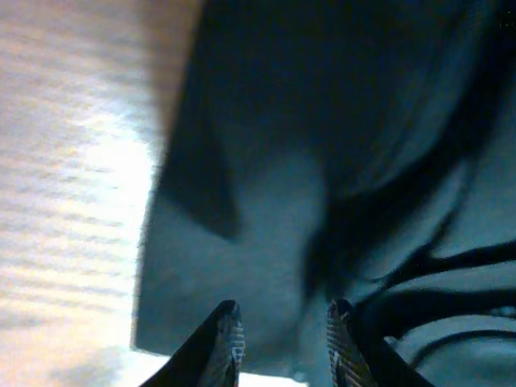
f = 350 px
How far forward must the end effector still travel before its fingertips draw level with the dark fabric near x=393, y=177?
Answer:
~2.3 cm
From the gripper's perspective, how far above or below its aim is the dark fabric?
Answer:
3.2 cm up
left or right for the dark fabric
Answer:
right
